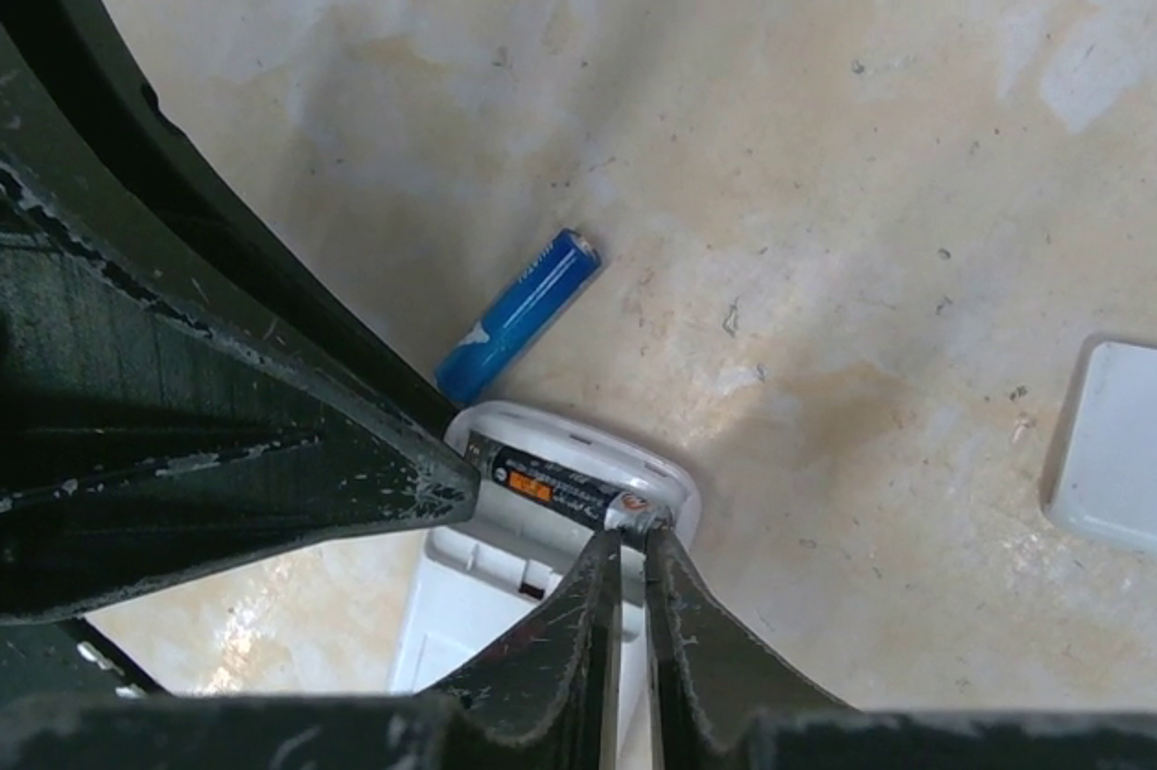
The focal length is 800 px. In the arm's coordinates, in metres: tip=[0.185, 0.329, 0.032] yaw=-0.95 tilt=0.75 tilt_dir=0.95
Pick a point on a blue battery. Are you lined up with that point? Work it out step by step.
Blue battery: at (549, 282)
Spot straight below the gripper: (663, 519)
Gap right in the image ~ -0.020 m
Gap up in the image ~ 0.048 m
Image right, in the arm's axes = (cos(yaw), sin(yaw)) = (cos(-0.95), sin(-0.95)) = (0.582, -0.813)
Image up, in the arm's axes = (-sin(yaw), cos(yaw)) = (0.813, 0.582)
Move = gap right * image right + gap up * image up = -0.020 * (0.582, -0.813) + 0.048 * (0.813, 0.582) = (0.027, 0.044) m
Goal = tip + move = (0.185, 0.329) + (0.027, 0.044) = (0.212, 0.373) m
Distance to move = sqrt(0.027**2 + 0.044**2) = 0.052 m
Lined up (within 0.02 m)? 0.052 >= 0.02, so no
